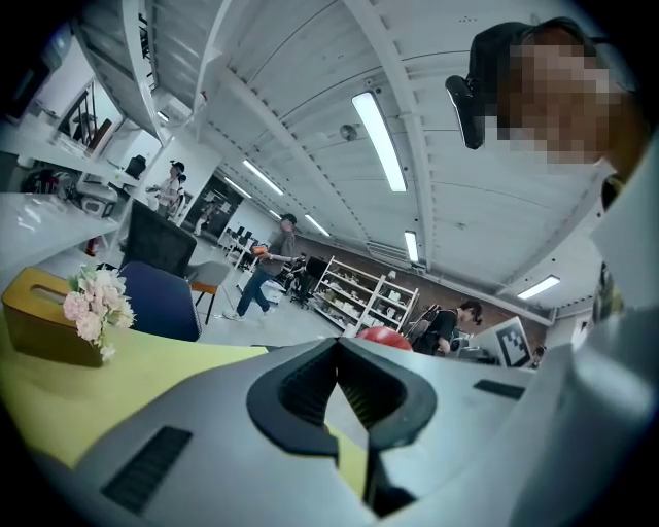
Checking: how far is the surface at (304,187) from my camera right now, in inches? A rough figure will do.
151 inches
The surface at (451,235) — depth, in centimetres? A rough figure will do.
257 centimetres
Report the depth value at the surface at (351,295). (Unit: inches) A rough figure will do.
183 inches
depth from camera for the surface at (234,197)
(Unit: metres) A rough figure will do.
4.54 metres
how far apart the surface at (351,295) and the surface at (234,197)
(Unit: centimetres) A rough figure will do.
507 centimetres
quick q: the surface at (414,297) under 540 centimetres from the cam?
yes
